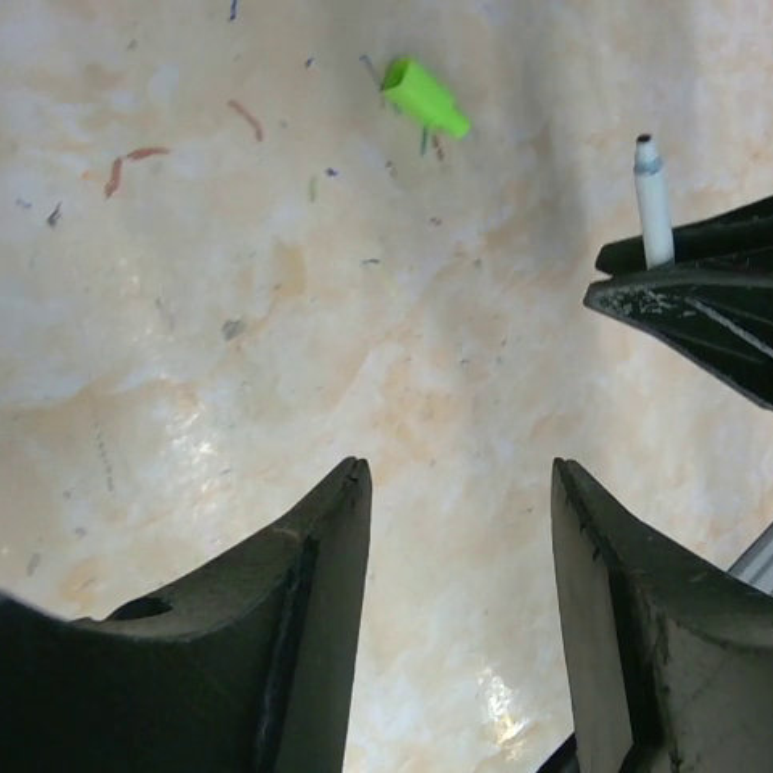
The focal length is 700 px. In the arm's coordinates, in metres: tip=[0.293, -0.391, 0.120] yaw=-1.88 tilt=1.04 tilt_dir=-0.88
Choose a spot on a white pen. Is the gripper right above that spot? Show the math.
White pen: at (651, 181)
Where the gripper would land: (244, 431)
Error right in the image ~ 0.083 m
Error up in the image ~ 0.077 m
Image right, in the arm's axes = (cos(yaw), sin(yaw)) = (cos(-1.88), sin(-1.88)) = (-0.304, -0.953)
Image up, in the arm's axes = (-sin(yaw), cos(yaw)) = (0.953, -0.304)
Move = error right * image right + error up * image up = 0.083 * (-0.304, -0.953) + 0.077 * (0.953, -0.304) = (0.048, -0.103) m
Target = tip + move = (0.293, -0.391) + (0.048, -0.103) = (0.341, -0.494) m
Distance to move = sqrt(0.048**2 + (-0.103)**2) = 0.114 m
Lined up (within 0.02 m)? 0.114 >= 0.02, so no
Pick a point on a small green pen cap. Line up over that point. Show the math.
Small green pen cap: at (413, 89)
Where the gripper would land: (244, 431)
Error right in the image ~ 0.056 m
Error up in the image ~ 0.119 m
Image right, in the arm's axes = (cos(yaw), sin(yaw)) = (cos(-1.88), sin(-1.88)) = (-0.304, -0.953)
Image up, in the arm's axes = (-sin(yaw), cos(yaw)) = (0.953, -0.304)
Move = error right * image right + error up * image up = 0.056 * (-0.304, -0.953) + 0.119 * (0.953, -0.304) = (0.096, -0.090) m
Target = tip + move = (0.293, -0.391) + (0.096, -0.090) = (0.389, -0.481) m
Distance to move = sqrt(0.096**2 + (-0.090)**2) = 0.132 m
Lined up already (within 0.02 m)? 0.132 >= 0.02, so no
